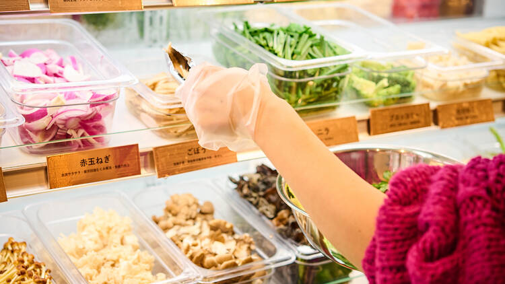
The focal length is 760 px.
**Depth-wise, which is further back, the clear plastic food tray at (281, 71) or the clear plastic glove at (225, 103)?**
clear plastic food tray

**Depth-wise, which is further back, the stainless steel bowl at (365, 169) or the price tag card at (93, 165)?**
stainless steel bowl

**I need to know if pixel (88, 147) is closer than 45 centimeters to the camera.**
nope

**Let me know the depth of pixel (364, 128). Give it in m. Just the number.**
1.148

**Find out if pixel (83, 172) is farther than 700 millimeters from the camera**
yep

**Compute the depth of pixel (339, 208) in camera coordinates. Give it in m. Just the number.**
0.794

